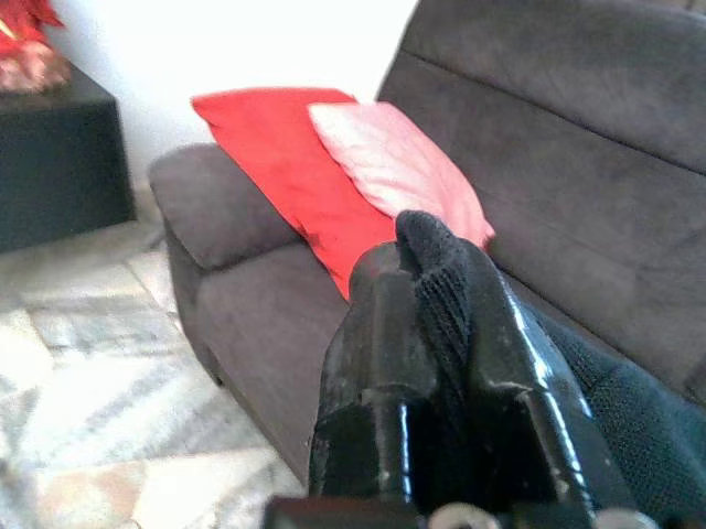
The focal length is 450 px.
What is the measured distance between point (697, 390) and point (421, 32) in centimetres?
81.1

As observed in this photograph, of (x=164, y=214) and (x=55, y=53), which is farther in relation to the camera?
(x=55, y=53)

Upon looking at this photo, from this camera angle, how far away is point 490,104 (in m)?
0.840

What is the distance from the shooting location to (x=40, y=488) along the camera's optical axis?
2.691 ft

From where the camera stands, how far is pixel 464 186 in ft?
2.669

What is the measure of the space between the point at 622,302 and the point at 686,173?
0.690 feet

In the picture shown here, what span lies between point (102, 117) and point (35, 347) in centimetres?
57.1

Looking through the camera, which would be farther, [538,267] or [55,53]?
[55,53]

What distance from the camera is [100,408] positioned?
95.8cm

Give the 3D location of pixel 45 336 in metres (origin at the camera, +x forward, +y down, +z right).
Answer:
(1.092, 0.195, -0.755)

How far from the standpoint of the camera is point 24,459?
857 millimetres

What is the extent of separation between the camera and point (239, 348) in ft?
2.291

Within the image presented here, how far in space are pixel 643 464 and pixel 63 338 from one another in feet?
4.207

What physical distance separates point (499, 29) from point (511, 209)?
1.118 feet

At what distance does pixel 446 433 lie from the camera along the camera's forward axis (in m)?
0.060

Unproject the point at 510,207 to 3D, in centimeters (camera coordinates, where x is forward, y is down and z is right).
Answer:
(81.2, -9.1, 28.6)

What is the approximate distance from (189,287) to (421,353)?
870 millimetres

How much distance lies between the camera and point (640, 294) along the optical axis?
67.7 cm

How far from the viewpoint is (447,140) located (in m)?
0.891

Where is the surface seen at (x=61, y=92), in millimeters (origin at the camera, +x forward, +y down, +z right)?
(980, -365, -642)
